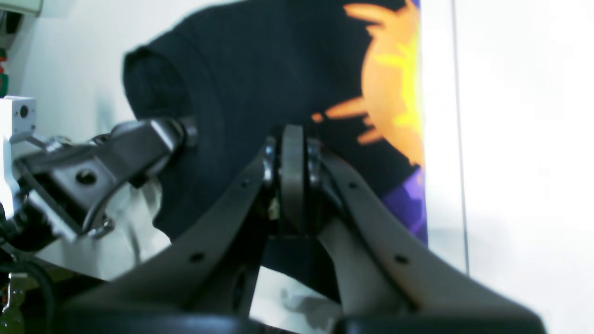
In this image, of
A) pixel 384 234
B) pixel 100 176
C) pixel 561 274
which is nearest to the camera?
pixel 384 234

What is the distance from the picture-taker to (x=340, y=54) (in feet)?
0.57

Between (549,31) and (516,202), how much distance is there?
9.1 cm

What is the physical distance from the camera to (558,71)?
129 millimetres

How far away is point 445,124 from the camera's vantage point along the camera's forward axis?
15.2cm

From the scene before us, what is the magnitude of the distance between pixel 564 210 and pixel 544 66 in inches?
3.01

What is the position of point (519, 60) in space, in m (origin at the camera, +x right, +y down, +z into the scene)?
(0.120, -0.058, 0.136)

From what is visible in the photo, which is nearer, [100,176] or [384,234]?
[384,234]

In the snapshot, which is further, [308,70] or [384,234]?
[308,70]

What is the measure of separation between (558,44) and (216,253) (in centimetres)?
18.9

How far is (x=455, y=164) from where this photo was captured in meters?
0.15

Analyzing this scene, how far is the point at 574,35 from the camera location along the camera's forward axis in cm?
12.6

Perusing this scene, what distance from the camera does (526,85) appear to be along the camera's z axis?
5.33 inches

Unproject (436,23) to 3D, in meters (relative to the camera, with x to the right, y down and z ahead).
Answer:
(0.083, -0.086, 0.151)

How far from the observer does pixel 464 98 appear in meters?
0.15

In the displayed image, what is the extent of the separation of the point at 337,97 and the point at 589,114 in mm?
131

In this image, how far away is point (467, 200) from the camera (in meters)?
0.15

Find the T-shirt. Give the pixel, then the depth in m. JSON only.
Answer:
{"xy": [260, 69], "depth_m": 0.199}
